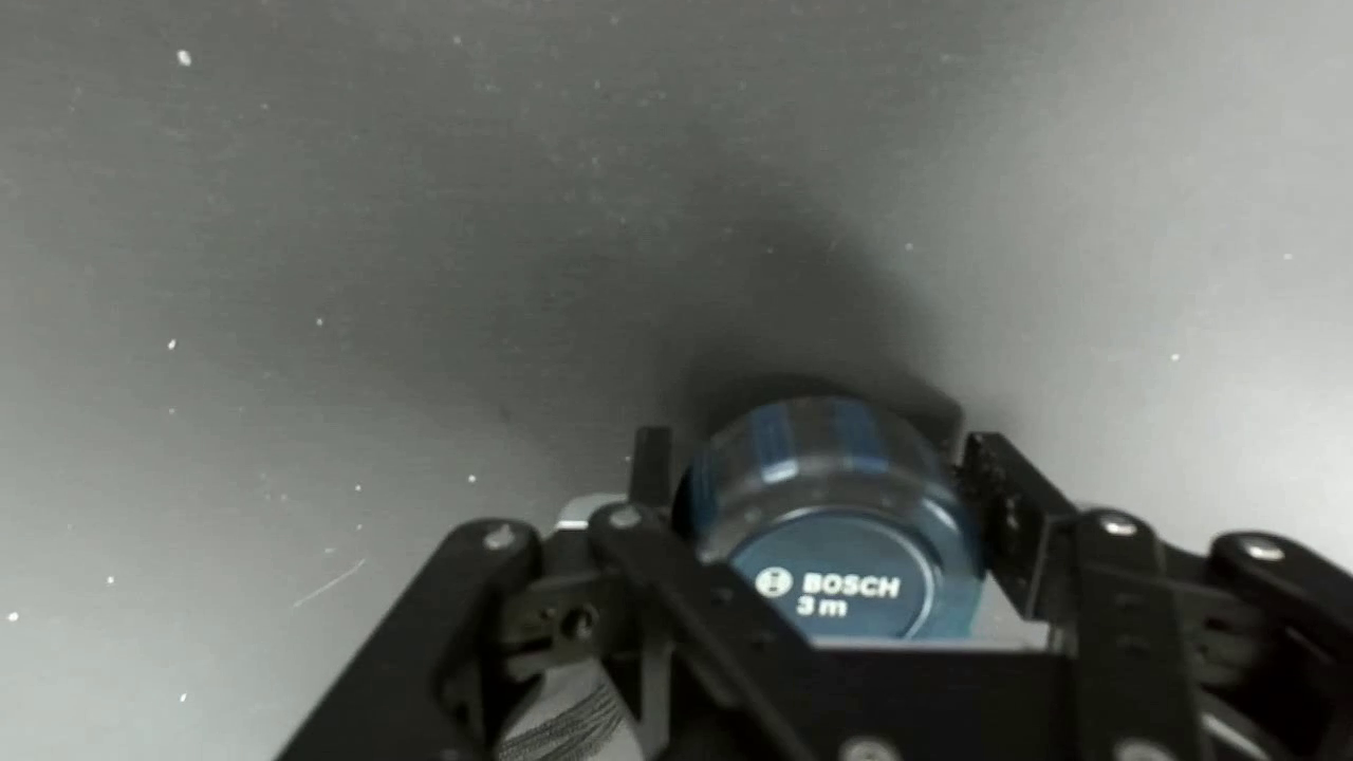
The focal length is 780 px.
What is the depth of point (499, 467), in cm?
19.0
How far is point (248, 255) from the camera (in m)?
0.17
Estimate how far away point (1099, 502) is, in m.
0.18
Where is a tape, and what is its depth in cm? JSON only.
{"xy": [830, 529], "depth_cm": 13.9}
